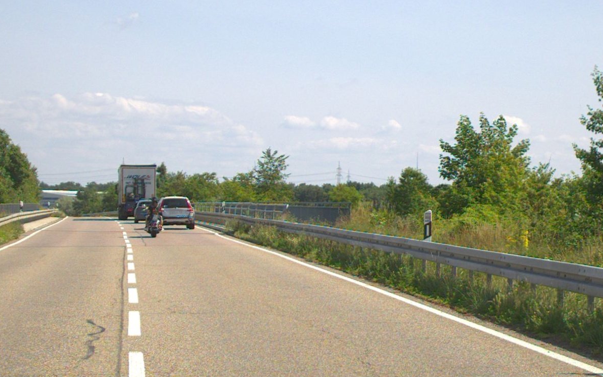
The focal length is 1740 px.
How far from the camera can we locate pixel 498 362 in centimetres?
1577

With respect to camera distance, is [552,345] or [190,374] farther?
[552,345]

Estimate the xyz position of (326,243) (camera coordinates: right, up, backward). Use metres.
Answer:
(0.64, -1.37, -43.92)

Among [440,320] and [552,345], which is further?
[440,320]

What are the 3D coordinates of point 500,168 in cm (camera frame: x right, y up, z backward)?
(653, 64, -5721)

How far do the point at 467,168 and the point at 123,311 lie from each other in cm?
3704

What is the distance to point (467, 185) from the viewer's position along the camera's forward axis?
56515mm

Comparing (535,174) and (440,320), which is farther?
(535,174)

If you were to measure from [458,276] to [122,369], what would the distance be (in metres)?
11.5

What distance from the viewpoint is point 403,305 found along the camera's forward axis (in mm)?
23815

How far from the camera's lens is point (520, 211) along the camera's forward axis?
46.9 m

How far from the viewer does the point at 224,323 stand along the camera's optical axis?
20.5m

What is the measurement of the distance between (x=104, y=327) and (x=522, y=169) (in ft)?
130

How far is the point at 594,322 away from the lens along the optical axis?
17697 millimetres

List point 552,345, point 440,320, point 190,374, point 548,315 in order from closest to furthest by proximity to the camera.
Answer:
point 190,374, point 552,345, point 548,315, point 440,320

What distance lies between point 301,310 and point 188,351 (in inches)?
232

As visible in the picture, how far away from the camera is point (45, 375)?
14.7 m

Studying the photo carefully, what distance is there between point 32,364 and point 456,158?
144 feet

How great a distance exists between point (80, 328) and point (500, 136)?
133 ft

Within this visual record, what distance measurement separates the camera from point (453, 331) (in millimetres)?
19365

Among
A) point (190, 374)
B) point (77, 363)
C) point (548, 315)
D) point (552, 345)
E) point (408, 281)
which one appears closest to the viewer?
point (190, 374)

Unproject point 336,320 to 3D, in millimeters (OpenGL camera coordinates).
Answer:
(421, -1567, -20858)

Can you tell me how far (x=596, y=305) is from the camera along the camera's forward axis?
1933 cm
